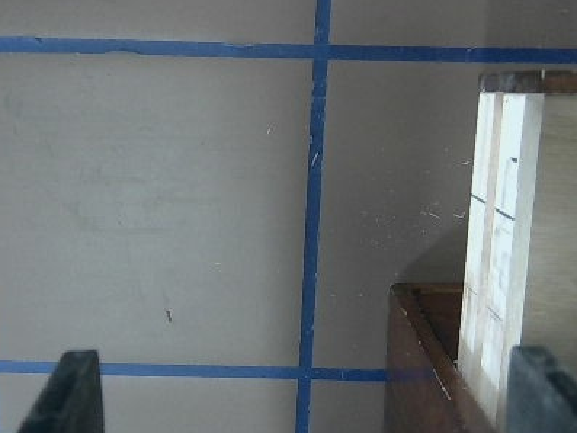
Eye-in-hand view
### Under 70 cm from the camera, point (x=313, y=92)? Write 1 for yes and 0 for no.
1

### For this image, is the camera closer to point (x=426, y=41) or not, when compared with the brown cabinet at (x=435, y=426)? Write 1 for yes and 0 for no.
0

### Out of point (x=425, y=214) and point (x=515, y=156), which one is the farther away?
point (x=425, y=214)

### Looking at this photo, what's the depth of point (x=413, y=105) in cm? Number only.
46.2

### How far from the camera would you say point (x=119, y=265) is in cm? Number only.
48.4

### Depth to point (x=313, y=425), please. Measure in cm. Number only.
52.5

